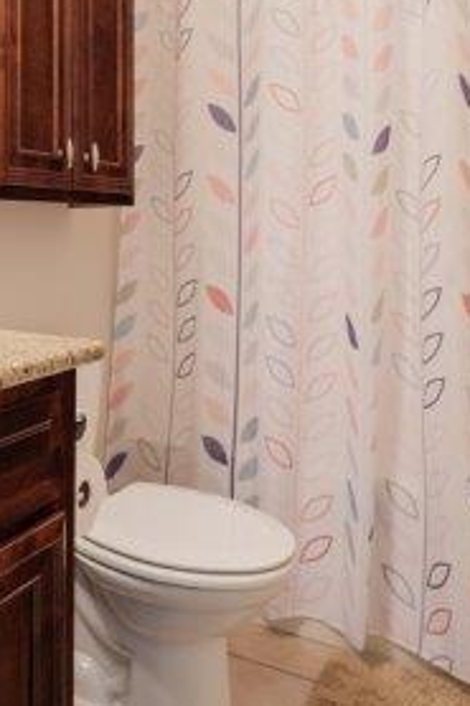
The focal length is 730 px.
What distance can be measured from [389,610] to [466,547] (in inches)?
10.5

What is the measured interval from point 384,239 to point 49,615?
1.17 meters

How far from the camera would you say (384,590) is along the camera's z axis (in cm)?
201

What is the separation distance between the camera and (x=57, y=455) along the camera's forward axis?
106 cm

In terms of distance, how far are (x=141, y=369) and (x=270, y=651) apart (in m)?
0.78

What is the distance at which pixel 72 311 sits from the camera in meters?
1.96

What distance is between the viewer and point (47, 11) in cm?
138

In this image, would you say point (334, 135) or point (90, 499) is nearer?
point (90, 499)

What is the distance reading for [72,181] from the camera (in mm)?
1516

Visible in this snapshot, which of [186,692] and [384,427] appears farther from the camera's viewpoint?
[384,427]

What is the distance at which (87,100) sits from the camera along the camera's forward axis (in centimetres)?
154

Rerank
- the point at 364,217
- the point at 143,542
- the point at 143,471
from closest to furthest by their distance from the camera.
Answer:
the point at 143,542
the point at 364,217
the point at 143,471

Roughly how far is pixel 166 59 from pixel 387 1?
62 centimetres

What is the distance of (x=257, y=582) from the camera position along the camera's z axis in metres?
1.42

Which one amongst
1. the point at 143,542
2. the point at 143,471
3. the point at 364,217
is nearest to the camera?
the point at 143,542

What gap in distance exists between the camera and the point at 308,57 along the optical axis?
182 cm

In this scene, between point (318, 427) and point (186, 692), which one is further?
point (318, 427)

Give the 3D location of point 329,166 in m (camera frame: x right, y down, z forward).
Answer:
(0.24, -0.48, 1.85)

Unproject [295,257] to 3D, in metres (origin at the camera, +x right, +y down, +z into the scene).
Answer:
(0.15, -0.26, 1.92)

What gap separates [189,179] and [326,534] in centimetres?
99

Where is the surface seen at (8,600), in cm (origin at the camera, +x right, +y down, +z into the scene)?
(-30, 31, 99)

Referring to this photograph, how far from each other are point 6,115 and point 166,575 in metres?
0.90

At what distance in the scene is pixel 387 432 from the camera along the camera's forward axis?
1929mm
